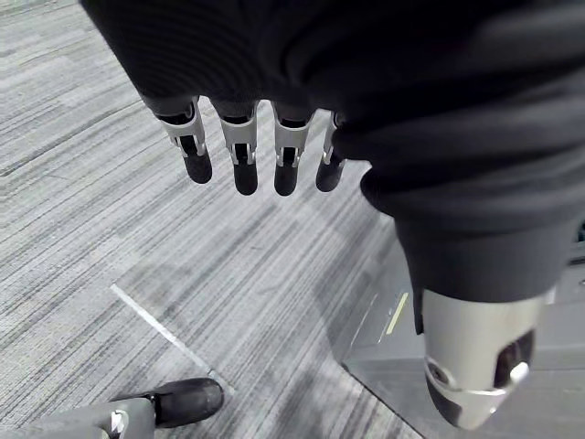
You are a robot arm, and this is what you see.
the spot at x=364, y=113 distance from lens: 5.4 centimeters
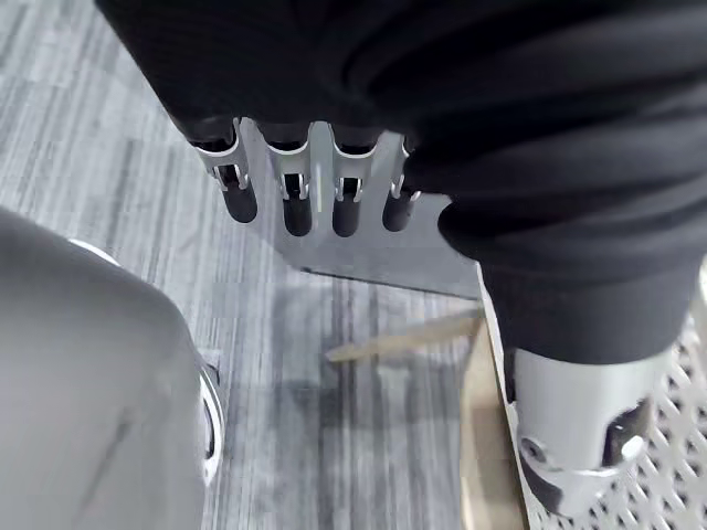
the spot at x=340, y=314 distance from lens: 67.5 centimeters
